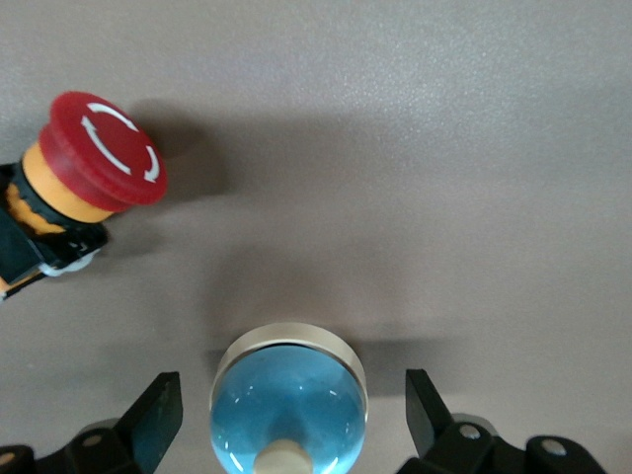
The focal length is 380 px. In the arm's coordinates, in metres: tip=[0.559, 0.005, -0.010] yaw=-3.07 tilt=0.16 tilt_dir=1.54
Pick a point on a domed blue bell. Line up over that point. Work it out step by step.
Domed blue bell: pixel (288, 400)
Going straight down, the gripper lands at: (293, 377)
Error right in the picture ≈ 0.001 m
Error up in the picture ≈ 0.015 m (measured parallel to the ground, though from here the point appears below the landing spot)
Picture right, in the arm's axes = (cos(yaw), sin(yaw)) = (cos(-3.07), sin(-3.07)) = (-0.997, -0.072)
Picture up, in the arm's axes = (-sin(yaw), cos(yaw)) = (0.072, -0.997)
Move = error right × picture right + error up × picture up = 0.001 × (-0.997, -0.072) + 0.015 × (0.072, -0.997) = (0.000, -0.015) m
New position = tip + move = (0.559, 0.005) + (0.000, -0.015) = (0.559, -0.010) m
Distance to move = √(0.000² + (-0.015)²) = 0.015 m
Lined up to begin with (within 0.02 m)? 0.015 < 0.02, so yes
